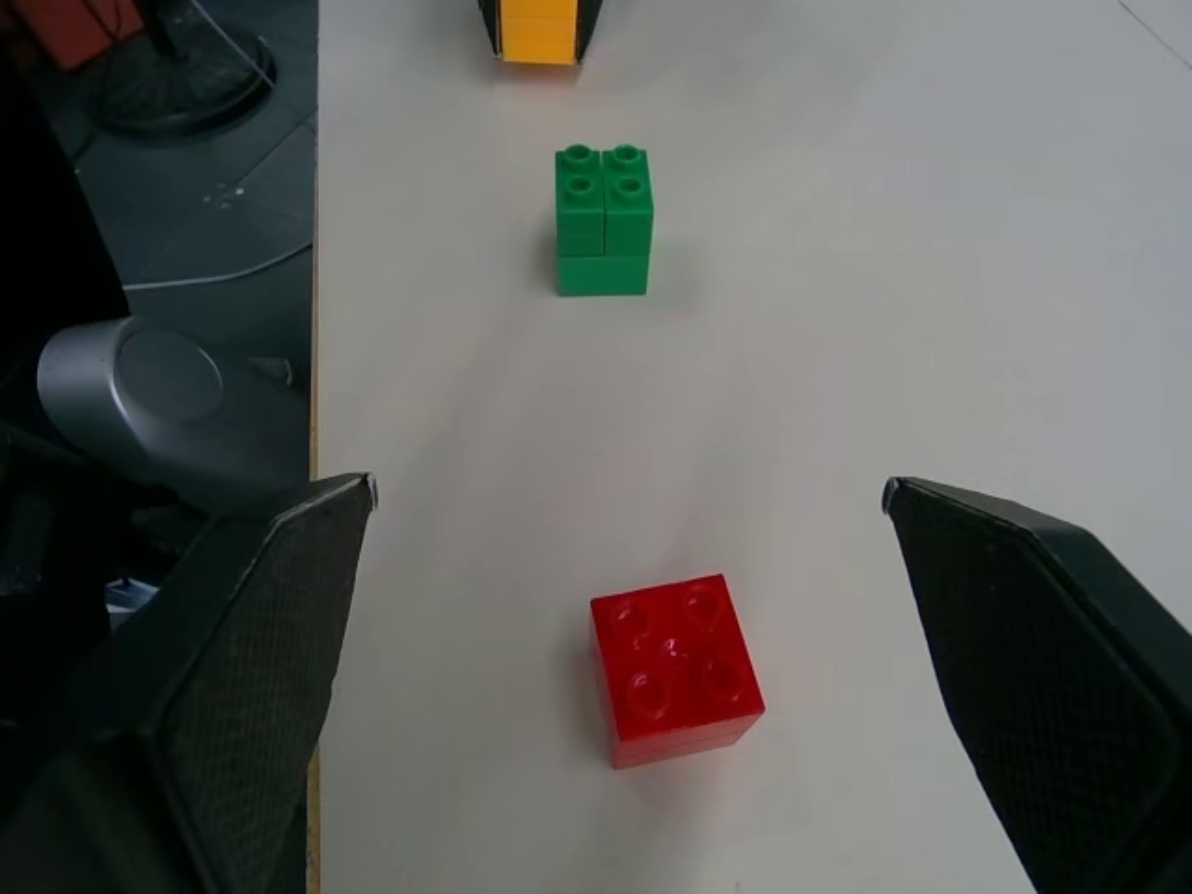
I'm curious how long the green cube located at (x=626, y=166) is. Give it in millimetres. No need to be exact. roughly 34 mm
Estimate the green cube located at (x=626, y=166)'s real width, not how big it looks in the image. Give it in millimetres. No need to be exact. roughly 14 mm
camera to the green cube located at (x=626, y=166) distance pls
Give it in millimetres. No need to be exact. roughly 227 mm
